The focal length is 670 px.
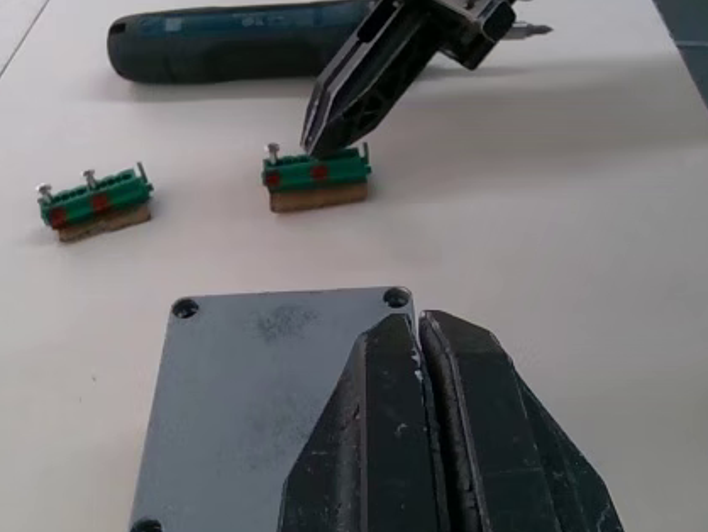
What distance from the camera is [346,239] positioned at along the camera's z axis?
292mm

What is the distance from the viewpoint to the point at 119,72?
14.45 inches

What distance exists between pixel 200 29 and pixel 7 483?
0.24 meters

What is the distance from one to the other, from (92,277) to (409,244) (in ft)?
0.45

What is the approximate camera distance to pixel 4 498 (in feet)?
0.73

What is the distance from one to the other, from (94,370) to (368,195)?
0.14 m

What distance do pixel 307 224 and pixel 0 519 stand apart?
16.4 centimetres

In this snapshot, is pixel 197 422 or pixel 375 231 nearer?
pixel 197 422

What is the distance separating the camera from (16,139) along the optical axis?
14.01 inches

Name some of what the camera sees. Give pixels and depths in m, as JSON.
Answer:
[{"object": "electric screwdriver", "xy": [251, 38], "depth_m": 0.352}]

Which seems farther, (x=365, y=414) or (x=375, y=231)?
(x=375, y=231)

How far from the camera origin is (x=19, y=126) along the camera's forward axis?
364 millimetres

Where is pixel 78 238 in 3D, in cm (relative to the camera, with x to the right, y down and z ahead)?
(-12.5, -1.3, 30.1)

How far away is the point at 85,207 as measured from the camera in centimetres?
29.1

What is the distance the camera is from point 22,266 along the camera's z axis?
0.29 m

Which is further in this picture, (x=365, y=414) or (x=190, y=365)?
(x=190, y=365)

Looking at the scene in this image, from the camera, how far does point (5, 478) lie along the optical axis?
0.751ft

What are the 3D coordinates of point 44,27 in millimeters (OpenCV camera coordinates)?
(-201, -154, 432)
